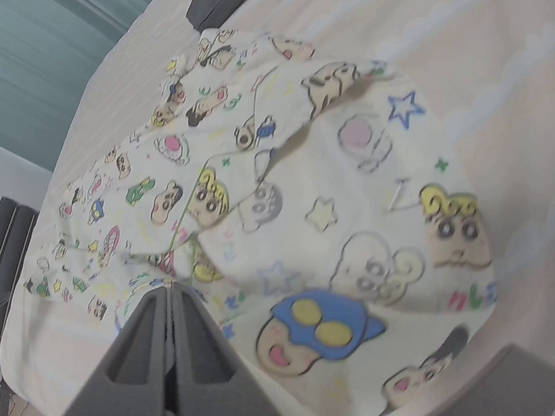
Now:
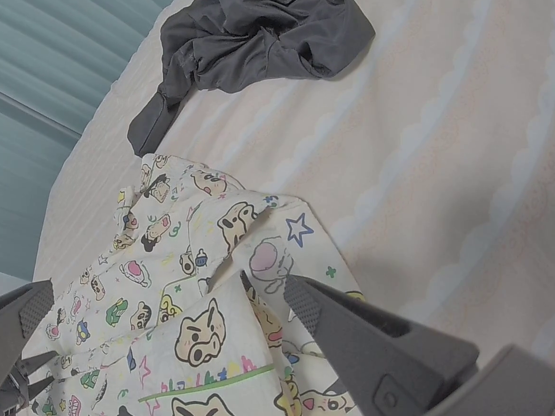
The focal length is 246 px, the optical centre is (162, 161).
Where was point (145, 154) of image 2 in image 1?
[206, 28]
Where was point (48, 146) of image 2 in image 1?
[95, 37]
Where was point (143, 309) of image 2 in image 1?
[173, 189]
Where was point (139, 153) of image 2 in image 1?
[199, 28]
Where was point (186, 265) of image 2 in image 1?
[242, 137]
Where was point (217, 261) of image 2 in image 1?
[293, 128]
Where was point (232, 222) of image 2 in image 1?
[323, 81]
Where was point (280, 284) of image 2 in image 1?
[375, 167]
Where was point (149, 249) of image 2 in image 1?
[194, 124]
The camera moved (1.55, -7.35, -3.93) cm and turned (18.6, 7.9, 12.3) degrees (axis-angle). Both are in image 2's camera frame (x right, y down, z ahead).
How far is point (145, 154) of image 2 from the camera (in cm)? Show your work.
Same point in image 1: (206, 28)
Lens distortion: too large to triangulate
Depth ≈ 45.0 cm
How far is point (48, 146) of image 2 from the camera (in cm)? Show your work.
Same point in image 1: (95, 37)
Lens distortion: too large to triangulate
Depth ≈ 159.5 cm
